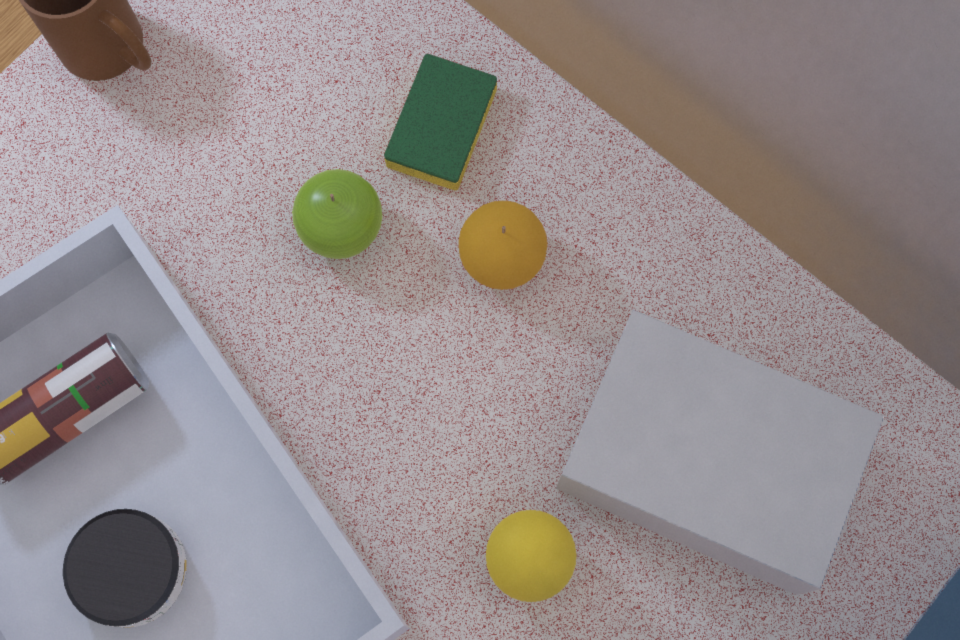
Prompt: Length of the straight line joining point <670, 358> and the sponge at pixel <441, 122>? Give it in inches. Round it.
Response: 11

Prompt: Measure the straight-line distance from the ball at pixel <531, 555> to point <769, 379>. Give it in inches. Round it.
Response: 8

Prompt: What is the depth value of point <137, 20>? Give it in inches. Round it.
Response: 43

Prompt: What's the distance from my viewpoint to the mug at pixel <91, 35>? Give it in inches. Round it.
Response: 40

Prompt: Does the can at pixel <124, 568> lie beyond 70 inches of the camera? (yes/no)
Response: No.

